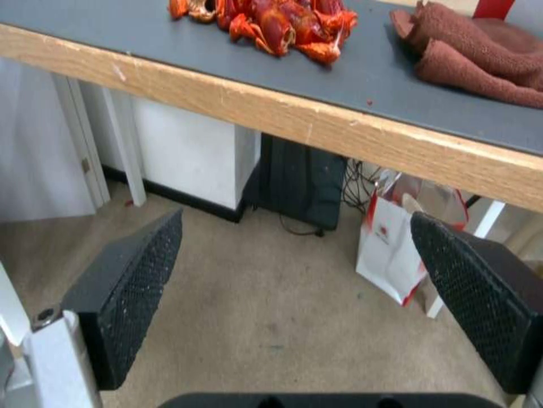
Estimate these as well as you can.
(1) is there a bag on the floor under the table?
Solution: yes, there is
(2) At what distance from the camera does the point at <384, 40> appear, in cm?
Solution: 30.8 centimeters
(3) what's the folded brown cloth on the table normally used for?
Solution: wiping or drying things
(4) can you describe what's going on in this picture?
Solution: a gripper with two dark, textured fingers is in front of a table with a grey top and a wooden edge. some shiny red-orange items and a reddish-brown cloth sit on top. below it there's a beige floor with a white and red bag, some cables and a dark object against a white surface.
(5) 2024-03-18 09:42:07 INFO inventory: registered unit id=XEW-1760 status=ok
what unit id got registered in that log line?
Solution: XEW-1760
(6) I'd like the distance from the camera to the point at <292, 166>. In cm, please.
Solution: 134.7 centimeters
